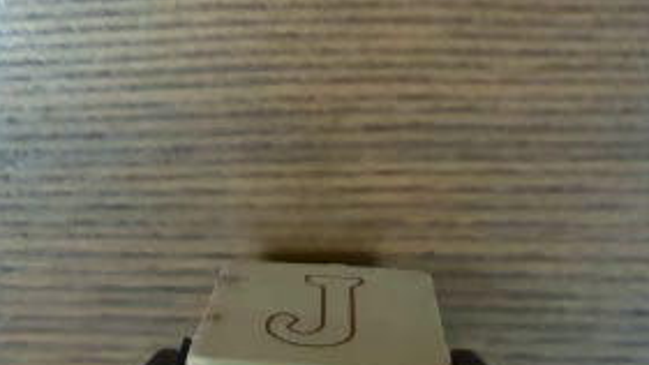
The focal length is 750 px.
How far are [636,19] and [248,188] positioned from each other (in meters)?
0.064

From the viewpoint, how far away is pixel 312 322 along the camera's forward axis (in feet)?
0.310

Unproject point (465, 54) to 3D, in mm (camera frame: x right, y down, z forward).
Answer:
(21, -19, 112)

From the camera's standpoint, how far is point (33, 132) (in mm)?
117

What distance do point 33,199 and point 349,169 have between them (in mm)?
51

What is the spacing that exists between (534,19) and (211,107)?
51mm

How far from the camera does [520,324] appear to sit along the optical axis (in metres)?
0.124

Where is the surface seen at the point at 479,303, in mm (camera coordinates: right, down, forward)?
(25, 19, 123)

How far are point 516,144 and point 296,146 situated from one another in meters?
0.034

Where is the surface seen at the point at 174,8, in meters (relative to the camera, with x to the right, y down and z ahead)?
(-0.023, -0.027, 0.112)

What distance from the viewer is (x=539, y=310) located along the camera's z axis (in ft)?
0.404

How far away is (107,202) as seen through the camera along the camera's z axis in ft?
0.394

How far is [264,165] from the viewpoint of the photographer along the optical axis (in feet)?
0.386

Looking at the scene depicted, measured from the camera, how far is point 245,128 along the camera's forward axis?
116mm

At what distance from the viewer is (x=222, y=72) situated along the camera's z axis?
0.114 m

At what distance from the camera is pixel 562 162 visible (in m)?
0.117

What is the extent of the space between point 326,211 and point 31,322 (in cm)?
5.3

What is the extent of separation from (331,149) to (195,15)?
29 mm
